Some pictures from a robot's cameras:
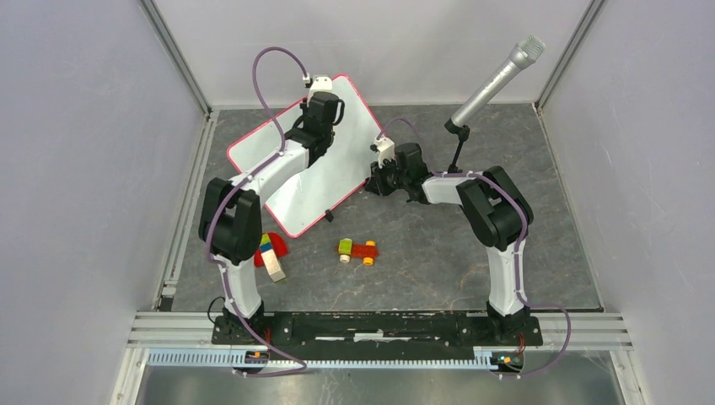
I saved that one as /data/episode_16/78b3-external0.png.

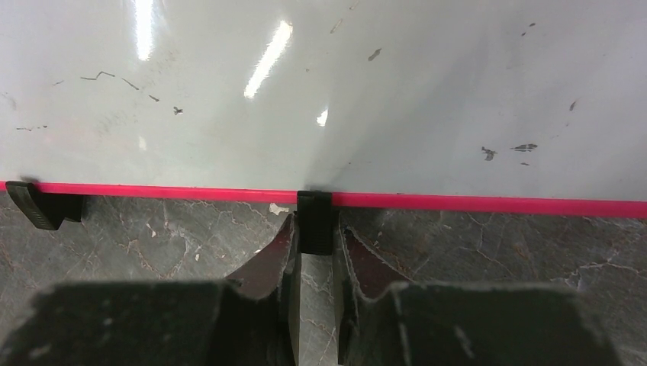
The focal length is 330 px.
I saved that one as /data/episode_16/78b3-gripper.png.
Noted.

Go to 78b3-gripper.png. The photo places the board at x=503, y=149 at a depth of 11.2 centimetres.
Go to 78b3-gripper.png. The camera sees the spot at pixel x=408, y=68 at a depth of 10.9 centimetres.
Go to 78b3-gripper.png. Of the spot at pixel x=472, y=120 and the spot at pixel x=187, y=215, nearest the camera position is the spot at pixel x=472, y=120.
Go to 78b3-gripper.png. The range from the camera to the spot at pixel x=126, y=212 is 19.0 centimetres.
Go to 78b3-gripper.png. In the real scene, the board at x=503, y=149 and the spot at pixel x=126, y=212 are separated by 19.4 centimetres, point to point.
